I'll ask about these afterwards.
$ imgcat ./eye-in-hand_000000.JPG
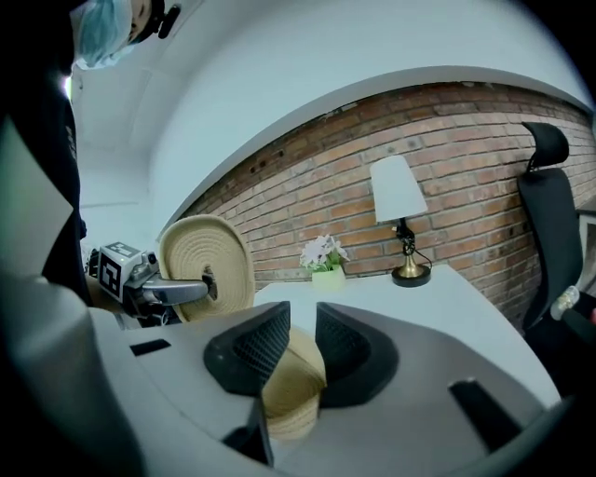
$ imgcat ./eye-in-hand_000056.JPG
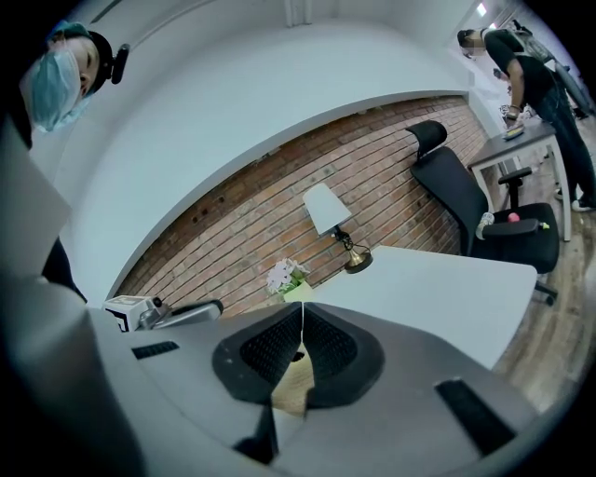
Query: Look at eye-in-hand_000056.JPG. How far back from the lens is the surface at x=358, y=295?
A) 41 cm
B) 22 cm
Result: A
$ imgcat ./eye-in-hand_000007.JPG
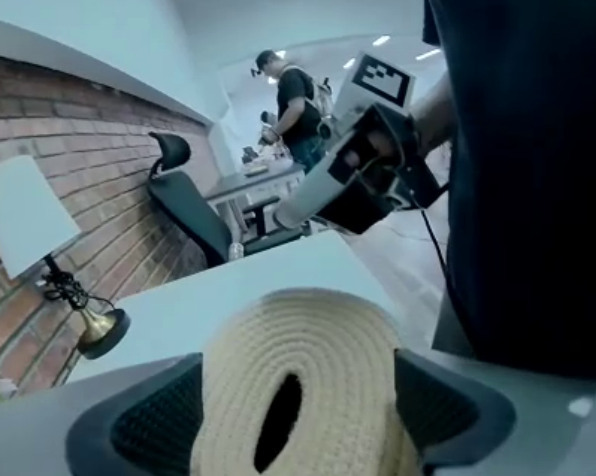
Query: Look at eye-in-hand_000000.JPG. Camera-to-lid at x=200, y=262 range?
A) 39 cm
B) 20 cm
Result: B
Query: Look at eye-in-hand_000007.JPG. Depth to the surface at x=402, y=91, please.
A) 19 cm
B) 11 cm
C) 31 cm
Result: A
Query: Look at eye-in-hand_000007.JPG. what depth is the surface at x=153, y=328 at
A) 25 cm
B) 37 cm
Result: B
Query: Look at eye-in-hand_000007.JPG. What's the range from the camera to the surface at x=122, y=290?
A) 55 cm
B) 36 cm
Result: A
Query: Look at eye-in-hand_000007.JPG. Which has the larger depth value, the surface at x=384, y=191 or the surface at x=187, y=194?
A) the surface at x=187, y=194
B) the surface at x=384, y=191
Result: A
